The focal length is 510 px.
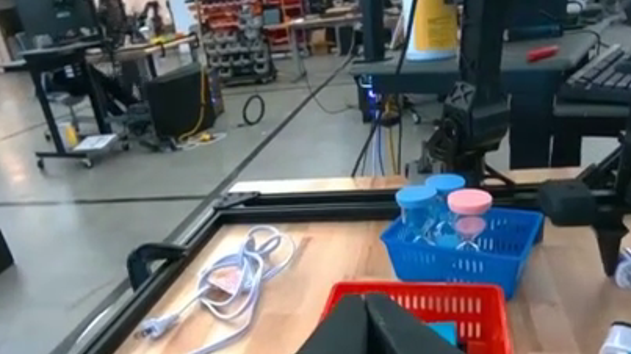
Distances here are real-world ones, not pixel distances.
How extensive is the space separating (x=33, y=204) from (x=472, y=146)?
140.42 inches

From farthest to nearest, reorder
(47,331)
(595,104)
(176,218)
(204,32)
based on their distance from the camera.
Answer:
(204,32)
(176,218)
(47,331)
(595,104)

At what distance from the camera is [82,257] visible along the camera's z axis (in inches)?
104.06

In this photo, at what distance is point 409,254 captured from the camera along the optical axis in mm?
537

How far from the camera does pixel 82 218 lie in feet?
10.374

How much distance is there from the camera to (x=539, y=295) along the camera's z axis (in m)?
0.503

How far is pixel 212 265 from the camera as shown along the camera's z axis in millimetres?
612

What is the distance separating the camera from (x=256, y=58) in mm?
5490

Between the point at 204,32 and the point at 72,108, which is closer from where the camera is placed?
the point at 72,108

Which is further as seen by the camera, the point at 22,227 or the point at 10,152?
the point at 10,152

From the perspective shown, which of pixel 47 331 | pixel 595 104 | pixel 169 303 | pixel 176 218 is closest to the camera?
pixel 169 303

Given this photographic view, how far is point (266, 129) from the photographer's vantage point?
452.7 cm

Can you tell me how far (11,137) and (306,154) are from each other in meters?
3.419

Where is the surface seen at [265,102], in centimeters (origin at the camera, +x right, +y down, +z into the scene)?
(-51.3, -75.2, 529.8)

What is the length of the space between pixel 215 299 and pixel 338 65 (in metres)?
5.556

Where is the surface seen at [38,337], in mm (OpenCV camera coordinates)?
(-1135, 656, 2016)

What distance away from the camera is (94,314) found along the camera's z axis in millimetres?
2121

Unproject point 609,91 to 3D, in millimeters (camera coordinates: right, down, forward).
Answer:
(499, -144, 868)

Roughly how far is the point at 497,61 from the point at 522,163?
439 millimetres

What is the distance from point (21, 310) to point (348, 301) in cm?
257.1

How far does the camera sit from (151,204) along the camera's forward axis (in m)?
3.213

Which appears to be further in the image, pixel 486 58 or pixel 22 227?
pixel 22 227

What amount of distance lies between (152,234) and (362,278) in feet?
7.961
